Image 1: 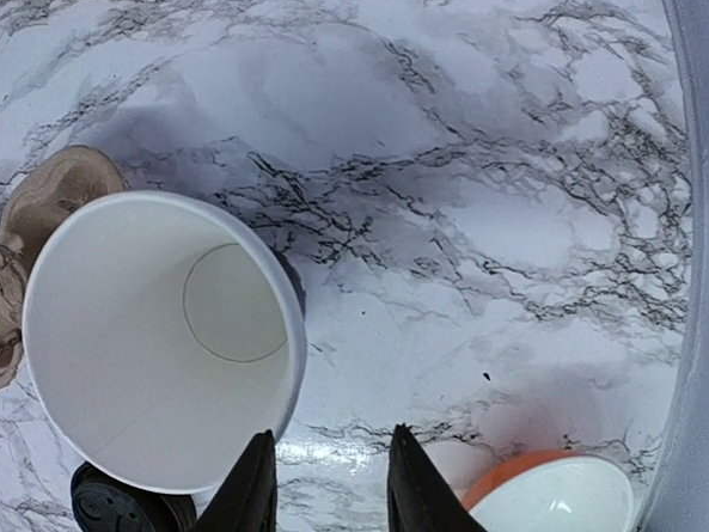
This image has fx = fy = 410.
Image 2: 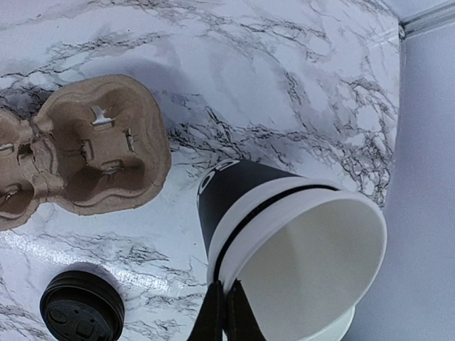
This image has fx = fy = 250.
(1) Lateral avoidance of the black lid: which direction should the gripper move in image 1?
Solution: Right
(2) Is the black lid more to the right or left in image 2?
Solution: Left
